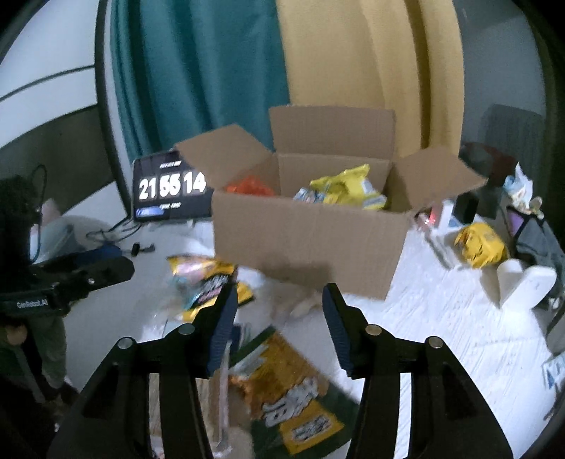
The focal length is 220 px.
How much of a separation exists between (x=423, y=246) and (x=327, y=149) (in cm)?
27.8

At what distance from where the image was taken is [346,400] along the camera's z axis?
0.162 m

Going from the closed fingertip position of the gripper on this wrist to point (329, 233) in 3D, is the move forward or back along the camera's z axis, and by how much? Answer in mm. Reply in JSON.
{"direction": "forward", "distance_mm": 121}

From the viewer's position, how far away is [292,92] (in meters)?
0.387

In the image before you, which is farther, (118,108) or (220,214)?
(118,108)

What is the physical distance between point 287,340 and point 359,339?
187 millimetres

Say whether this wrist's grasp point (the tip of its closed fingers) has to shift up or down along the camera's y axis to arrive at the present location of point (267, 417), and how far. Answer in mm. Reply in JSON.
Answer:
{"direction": "down", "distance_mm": 132}

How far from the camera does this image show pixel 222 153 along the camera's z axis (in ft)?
1.200

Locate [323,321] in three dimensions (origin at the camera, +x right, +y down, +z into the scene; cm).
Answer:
(5.6, 11.6, 25.5)

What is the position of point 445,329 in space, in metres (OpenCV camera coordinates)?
(0.221, 0.131, 0.204)

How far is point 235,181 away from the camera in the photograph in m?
0.351

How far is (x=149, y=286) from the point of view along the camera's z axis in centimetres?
31.9

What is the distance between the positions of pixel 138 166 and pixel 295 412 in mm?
594

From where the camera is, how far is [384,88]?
0.990 ft

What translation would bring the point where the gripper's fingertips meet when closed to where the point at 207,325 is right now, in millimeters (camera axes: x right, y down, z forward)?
(-31, 3, -48)

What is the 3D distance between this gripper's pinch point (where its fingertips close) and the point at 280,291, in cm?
17.8

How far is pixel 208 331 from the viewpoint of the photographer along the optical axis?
7.7 cm

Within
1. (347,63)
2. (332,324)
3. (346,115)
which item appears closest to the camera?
(332,324)

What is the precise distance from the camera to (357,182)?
0.357 meters

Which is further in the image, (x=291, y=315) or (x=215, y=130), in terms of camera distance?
(x=215, y=130)

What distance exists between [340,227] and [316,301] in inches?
3.94

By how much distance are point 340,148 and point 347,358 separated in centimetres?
42.3

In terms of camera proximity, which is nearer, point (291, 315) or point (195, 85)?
point (291, 315)

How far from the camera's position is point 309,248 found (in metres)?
0.265

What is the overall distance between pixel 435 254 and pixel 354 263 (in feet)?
0.696

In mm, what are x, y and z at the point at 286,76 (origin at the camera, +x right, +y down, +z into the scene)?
(16, -322, 372)

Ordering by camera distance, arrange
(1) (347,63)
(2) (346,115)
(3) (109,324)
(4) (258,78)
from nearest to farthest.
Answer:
(3) (109,324) < (1) (347,63) < (2) (346,115) < (4) (258,78)
